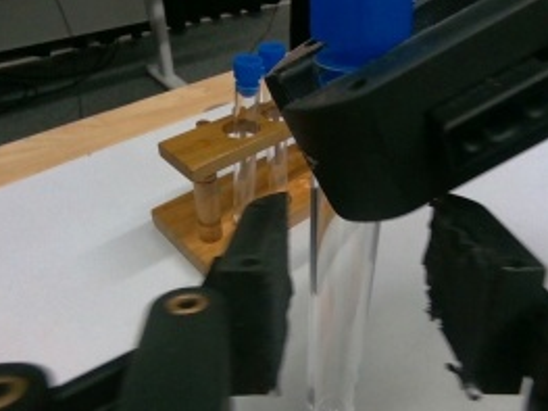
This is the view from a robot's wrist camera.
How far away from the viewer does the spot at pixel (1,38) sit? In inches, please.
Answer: Approximately 60.1 inches.
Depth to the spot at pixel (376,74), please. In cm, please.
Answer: Approximately 6.4 centimeters.
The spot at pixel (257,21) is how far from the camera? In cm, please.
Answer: Approximately 249.1 centimeters.
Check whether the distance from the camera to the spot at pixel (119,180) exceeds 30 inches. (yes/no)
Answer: No.
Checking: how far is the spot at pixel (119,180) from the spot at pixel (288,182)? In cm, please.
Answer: Approximately 13.9 centimeters.
